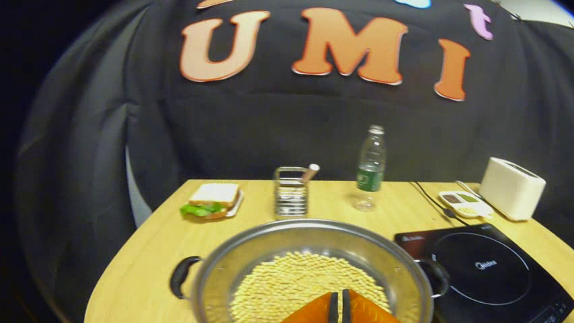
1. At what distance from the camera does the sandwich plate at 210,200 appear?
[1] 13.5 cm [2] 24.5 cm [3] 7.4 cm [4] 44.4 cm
[4]
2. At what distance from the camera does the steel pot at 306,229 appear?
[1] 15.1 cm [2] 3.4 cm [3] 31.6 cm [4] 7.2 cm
[3]
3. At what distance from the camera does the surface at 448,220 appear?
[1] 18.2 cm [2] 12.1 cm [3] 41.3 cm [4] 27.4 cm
[3]
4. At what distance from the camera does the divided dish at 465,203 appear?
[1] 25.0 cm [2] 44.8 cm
[2]
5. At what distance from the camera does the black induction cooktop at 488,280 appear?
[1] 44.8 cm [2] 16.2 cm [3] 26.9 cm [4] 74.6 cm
[2]
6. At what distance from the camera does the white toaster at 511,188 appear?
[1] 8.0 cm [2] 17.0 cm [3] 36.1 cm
[3]
